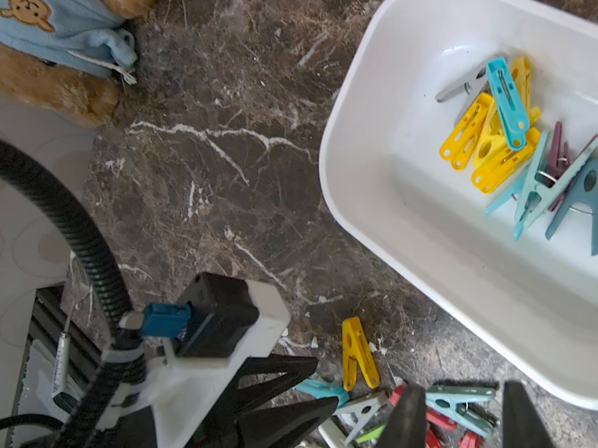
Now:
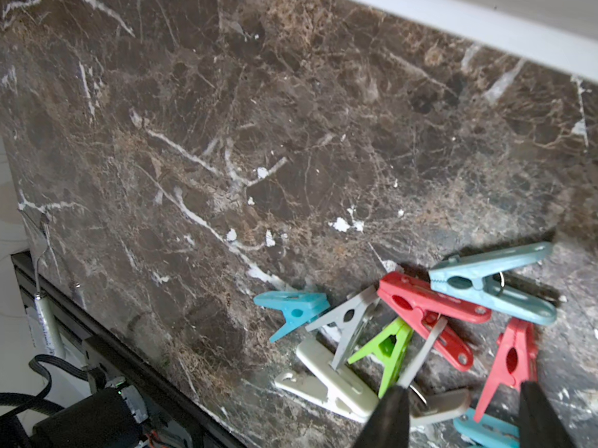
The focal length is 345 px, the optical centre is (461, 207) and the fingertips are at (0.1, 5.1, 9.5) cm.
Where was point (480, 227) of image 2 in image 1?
[458, 371]
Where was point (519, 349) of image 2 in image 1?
out of view
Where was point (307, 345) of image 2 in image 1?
[327, 425]
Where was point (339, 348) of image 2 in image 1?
[353, 431]
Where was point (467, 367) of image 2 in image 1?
out of view
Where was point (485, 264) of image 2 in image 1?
[459, 395]
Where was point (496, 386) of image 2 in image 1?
out of view
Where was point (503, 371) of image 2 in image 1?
out of view
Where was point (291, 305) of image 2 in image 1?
[321, 393]
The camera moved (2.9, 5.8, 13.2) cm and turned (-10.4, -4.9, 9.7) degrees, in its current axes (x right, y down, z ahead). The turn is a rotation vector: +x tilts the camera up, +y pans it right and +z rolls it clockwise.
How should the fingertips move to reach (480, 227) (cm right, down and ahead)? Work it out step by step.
Match in image 1: (458, 371)
Lens distortion: small, but non-square pixels can throw off triangulation
Depth by eye ~ 15.1 cm
Right of the camera = (x - centre x) * depth / focal length = (480 - 461) * 15.1 / 345 = 0.8 cm
Down from the camera = (y - centre y) * depth / focal length = (227 - 207) * 15.1 / 345 = 0.9 cm
Offset = (right, down, depth) - fingertips = (0.8, 0.9, 15.1) - (0.1, 5.1, 9.5) = (0.7, -4.2, 5.6) cm
If I closed now, would that point be between the fingertips? no
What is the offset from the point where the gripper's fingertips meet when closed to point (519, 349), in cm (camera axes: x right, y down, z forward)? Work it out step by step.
Match in image 1: out of view, so can't triangulate
Depth by eye ~ 14.1 cm
Right of the camera ~ 2.4 cm
Down from the camera ~ 5.4 cm
Offset = (right, down, depth) - fingertips = (2.4, 5.4, 14.1) - (0.1, 5.1, 9.5) = (2.3, 0.3, 4.6) cm
If I closed now, would that point be between the fingertips? no
